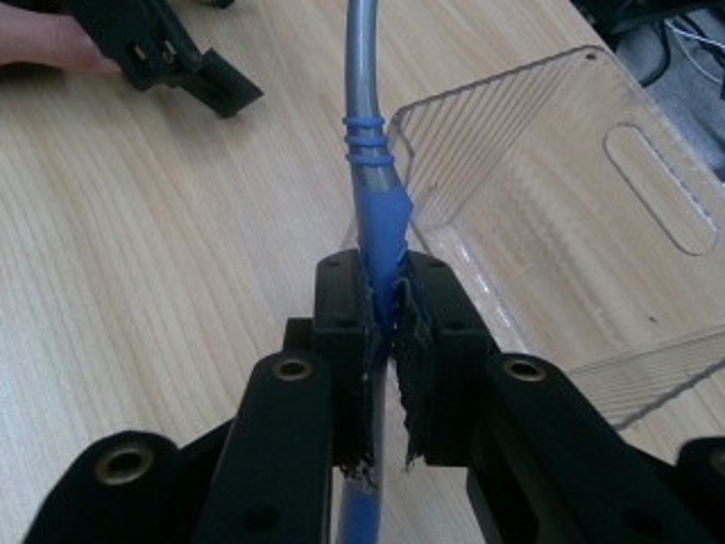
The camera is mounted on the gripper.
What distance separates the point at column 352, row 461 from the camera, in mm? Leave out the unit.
82
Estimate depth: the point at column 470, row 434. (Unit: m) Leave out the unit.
0.081
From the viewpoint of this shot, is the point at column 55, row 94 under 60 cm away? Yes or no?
Yes.
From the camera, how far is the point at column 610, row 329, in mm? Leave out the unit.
223
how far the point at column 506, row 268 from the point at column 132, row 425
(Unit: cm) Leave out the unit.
20.1
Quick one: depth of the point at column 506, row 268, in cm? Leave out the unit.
27.6
